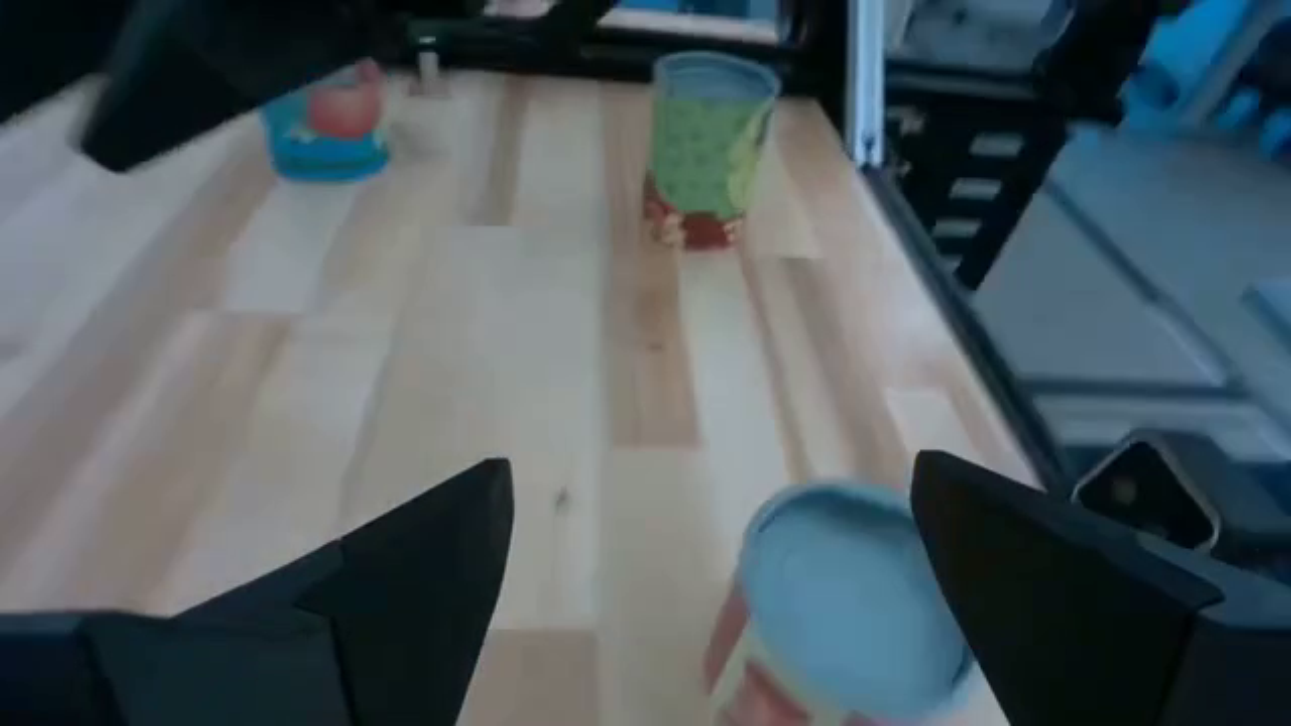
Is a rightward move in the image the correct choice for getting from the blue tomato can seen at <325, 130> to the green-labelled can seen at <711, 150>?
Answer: yes
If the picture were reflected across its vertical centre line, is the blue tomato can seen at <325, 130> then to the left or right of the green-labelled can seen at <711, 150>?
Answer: right
